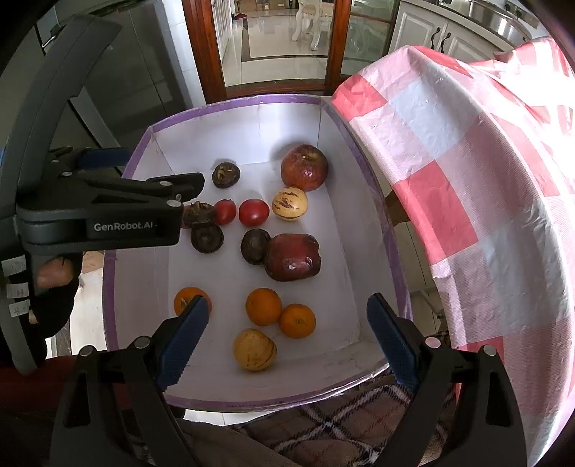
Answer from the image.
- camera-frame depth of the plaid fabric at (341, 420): 154 mm
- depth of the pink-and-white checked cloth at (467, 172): 91 mm
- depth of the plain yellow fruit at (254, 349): 193 mm
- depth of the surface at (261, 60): 1423 mm
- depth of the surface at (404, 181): 124 mm
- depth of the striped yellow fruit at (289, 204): 262 mm
